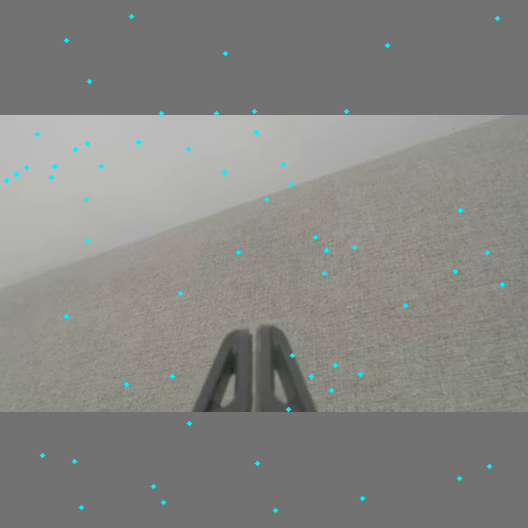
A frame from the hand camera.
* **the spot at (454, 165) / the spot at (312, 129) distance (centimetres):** 26.0
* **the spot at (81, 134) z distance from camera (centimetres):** 56.1
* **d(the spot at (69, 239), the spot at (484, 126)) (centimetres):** 50.3
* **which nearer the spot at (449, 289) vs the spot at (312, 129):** spot at (449, 289)
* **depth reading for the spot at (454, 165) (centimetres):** 33.6
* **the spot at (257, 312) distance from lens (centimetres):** 28.2
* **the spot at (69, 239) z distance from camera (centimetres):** 62.8
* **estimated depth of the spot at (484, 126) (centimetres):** 36.9
